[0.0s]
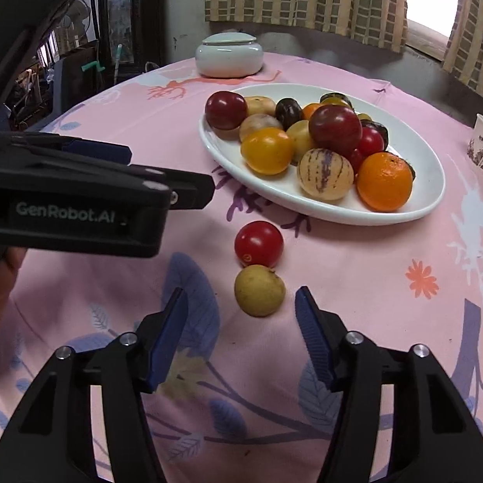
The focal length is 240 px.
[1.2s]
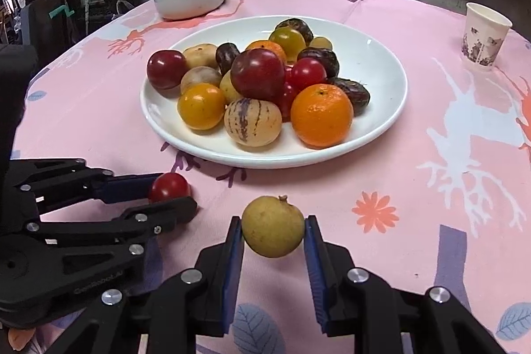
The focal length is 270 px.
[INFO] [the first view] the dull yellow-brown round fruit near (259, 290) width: 2.9 cm
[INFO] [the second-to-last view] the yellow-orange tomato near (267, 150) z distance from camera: 16.9 cm
